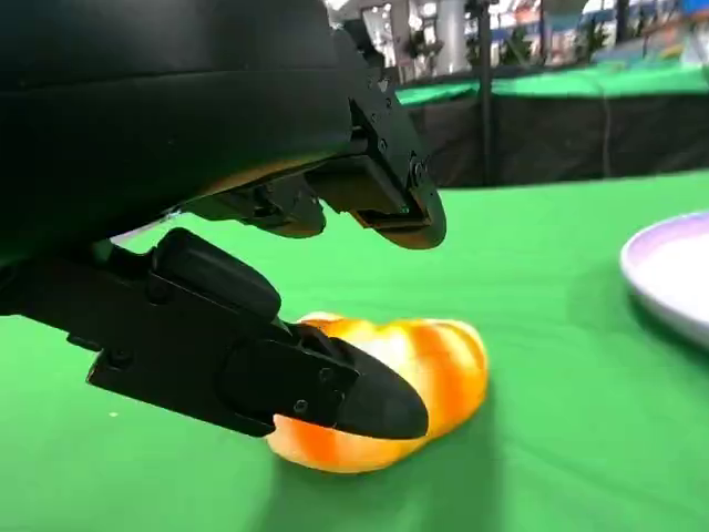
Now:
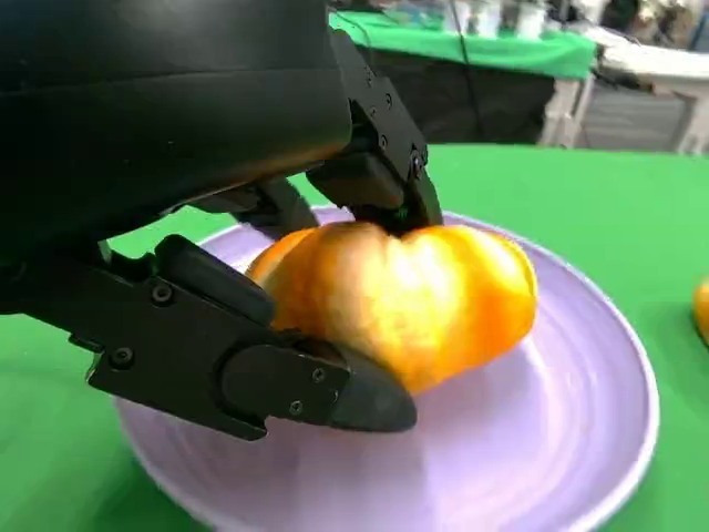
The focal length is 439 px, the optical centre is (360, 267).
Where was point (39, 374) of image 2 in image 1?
[546, 333]
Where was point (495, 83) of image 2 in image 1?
out of view
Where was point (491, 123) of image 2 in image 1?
out of view
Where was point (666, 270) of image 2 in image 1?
out of view
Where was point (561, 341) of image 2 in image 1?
out of view
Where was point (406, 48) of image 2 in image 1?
[642, 89]
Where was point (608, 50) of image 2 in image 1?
out of view
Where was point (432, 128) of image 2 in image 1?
[676, 161]
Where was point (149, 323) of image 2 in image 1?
on the gripper
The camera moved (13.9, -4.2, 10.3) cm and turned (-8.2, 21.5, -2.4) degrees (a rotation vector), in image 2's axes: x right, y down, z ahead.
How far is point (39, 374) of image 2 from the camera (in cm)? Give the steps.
In image 1: (546, 333)
Lens distortion: small
With the camera's turn undone = (546, 333) rotated by (8.2, -21.5, 2.4) degrees = (369, 270)
Shift in x = 369 - 39 = 330 px
Pixels from centre = 369 - 360 = 9 px
Depth = (focal length × move right - pixels from centre × move ahead) / shift = (439 × 13.9 - 9 × 10.3) / 330 = (6102.1 - 92.7) / 330 = 6009.4 / 330 = 18.2 cm
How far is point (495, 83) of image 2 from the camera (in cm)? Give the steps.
In image 1: out of view, so can't triangulate
Estimated depth ≈ 83.5 cm
